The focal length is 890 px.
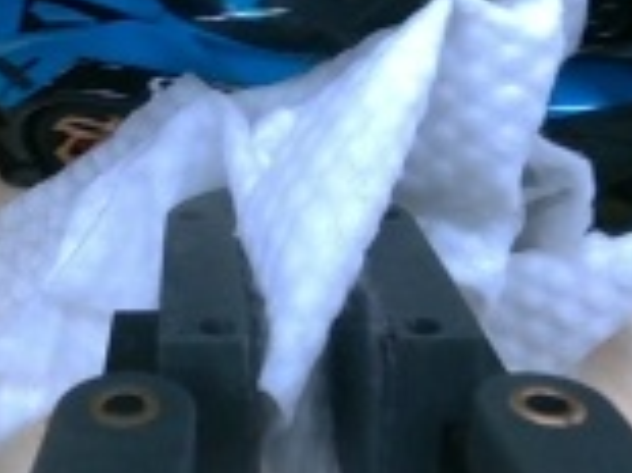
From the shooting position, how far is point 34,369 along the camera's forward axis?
0.323 feet

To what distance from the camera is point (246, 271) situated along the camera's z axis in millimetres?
77

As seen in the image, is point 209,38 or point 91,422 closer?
point 91,422

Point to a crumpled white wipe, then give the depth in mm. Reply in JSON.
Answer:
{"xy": [401, 132], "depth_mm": 74}

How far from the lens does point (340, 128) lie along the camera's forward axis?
0.248 feet

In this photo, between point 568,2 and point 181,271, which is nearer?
point 181,271

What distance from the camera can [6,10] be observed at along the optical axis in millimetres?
128

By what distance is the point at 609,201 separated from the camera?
116mm

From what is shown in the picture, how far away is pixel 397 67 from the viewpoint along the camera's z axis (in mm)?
77

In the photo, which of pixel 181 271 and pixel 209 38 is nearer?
pixel 181 271

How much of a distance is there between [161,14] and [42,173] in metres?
0.028

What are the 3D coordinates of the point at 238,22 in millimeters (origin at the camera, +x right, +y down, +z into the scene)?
(-10, -28, 115)

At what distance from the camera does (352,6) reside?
0.094 metres

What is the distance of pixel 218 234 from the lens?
0.268 feet

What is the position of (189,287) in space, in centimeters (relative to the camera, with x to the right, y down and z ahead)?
(-1.0, 0.4, 7.2)

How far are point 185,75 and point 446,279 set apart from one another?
2.22 inches
